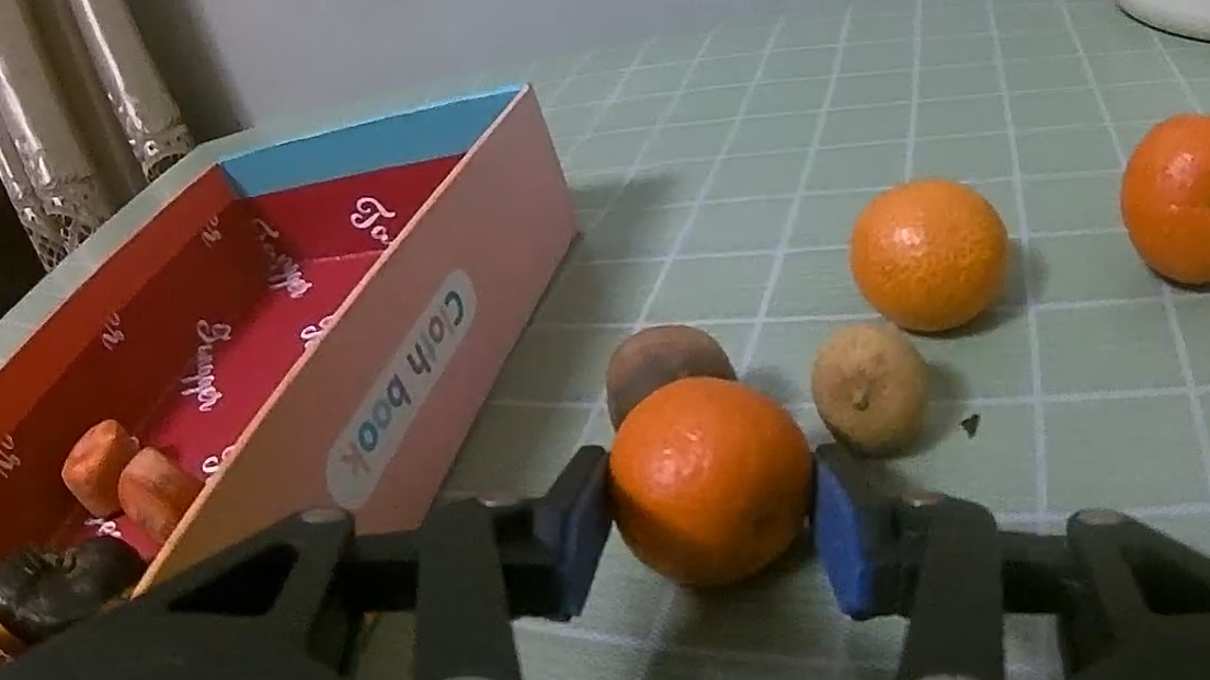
The image puts the smaller orange fruit located at 928,252 at a depth of 18.4cm.
Side to side, the width of the smaller orange fruit located at 928,252 is about 3.9cm.
From where the picture was taken, the brown fruit located at 654,356 is about 17.7cm away.
